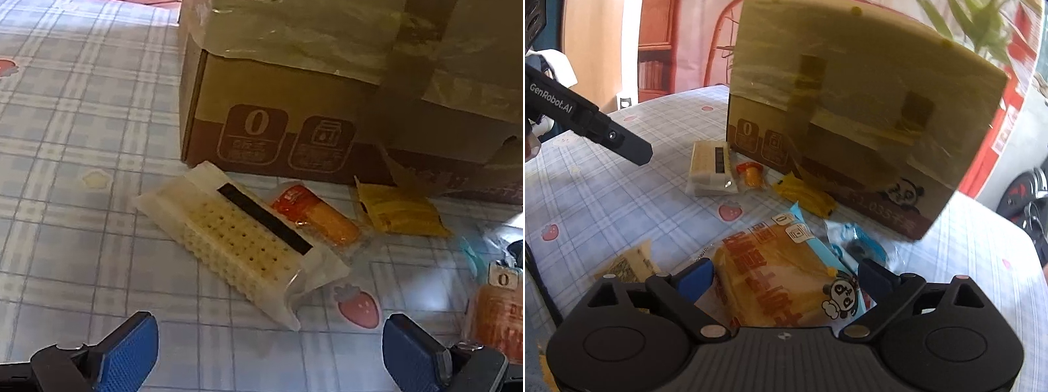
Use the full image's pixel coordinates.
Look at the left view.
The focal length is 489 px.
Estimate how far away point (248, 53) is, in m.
0.247
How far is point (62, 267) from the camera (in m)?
0.231
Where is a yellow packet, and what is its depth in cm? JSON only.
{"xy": [400, 211], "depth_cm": 31.8}
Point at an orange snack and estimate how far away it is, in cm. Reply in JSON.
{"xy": [321, 218], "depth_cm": 28.8}
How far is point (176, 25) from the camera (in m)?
0.445
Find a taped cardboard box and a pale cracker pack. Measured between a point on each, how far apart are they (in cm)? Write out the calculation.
Taped cardboard box: at (396, 23), depth ~ 24.2 cm
Pale cracker pack: at (241, 251), depth ~ 24.5 cm
Difference in the image plane ~ 14.5 cm
Depth difference = 24.5 - 24.2 = 0.3 cm
Straight-line distance = sqrt(difference in the image plane**2 + depth difference**2) = sqrt(14.5**2 + 0.3**2) = 14.5 cm
